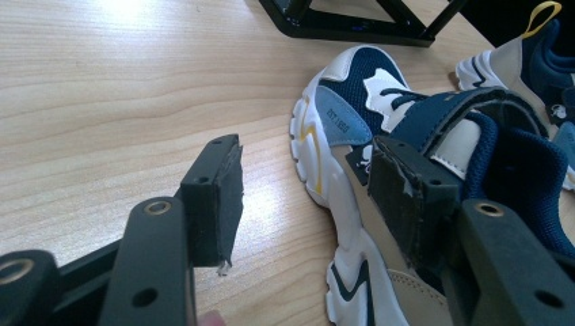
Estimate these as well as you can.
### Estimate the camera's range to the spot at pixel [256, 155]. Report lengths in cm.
17.6 cm, roughly.

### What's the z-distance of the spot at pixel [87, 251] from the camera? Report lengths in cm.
That's 11.4 cm.

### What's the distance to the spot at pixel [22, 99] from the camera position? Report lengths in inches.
Depth: 5.3 in.

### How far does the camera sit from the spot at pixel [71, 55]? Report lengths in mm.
That's 158 mm.

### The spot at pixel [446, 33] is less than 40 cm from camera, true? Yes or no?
No

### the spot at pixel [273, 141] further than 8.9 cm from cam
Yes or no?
Yes

